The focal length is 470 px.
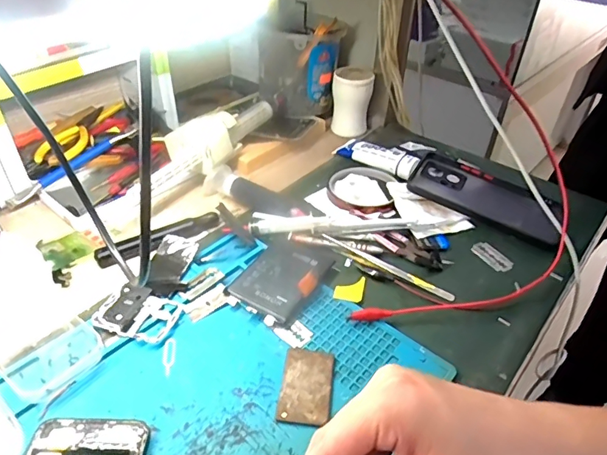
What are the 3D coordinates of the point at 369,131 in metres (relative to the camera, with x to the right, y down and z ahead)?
(0.094, -0.136, 0.664)

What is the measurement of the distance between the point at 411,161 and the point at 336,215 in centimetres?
11.8

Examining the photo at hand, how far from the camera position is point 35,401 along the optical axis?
324 mm

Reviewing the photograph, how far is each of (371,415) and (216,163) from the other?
37.3cm

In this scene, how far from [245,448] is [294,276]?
156 mm

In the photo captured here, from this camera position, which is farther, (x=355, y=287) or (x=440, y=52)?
(x=440, y=52)

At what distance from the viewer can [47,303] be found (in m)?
0.408

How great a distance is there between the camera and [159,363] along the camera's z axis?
35.7 cm

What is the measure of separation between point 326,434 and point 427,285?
9.06 inches

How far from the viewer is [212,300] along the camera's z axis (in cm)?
40.5

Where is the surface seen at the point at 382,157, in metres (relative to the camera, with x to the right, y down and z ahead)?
(0.096, -0.086, 0.573)

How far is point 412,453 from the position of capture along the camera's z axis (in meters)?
0.218

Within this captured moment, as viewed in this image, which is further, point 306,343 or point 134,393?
point 306,343

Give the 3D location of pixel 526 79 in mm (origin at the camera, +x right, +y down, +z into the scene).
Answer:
(651, -433, 1369)

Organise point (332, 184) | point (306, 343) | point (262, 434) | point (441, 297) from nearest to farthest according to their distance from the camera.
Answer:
point (262, 434) < point (306, 343) < point (441, 297) < point (332, 184)

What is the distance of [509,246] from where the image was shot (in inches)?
18.45

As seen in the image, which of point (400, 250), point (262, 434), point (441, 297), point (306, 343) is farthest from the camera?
point (400, 250)

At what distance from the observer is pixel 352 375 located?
0.354 metres

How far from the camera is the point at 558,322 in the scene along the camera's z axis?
48.8cm

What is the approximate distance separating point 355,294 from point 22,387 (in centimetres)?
26.5

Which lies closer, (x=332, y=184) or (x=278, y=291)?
(x=278, y=291)

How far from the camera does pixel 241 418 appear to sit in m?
0.324

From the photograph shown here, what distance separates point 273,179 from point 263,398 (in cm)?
30.2
